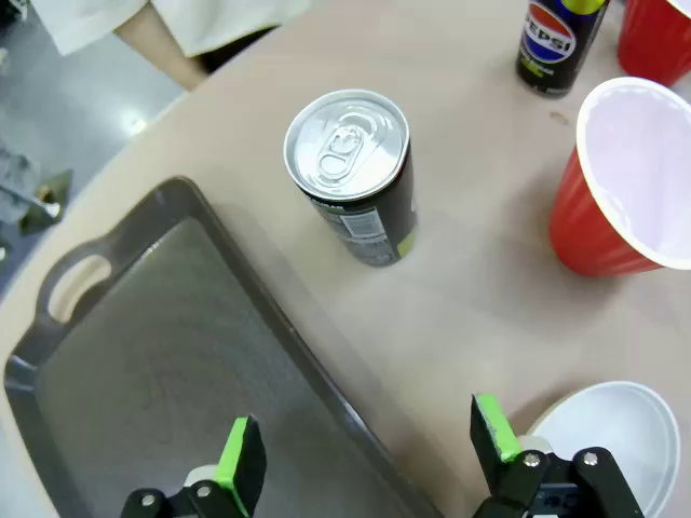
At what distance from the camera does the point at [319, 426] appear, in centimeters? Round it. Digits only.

23

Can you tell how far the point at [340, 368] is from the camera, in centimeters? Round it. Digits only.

24

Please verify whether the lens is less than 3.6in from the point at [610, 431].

no

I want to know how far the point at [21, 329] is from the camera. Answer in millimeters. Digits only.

298

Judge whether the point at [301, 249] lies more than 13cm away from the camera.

yes

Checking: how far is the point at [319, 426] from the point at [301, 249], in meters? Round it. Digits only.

0.12

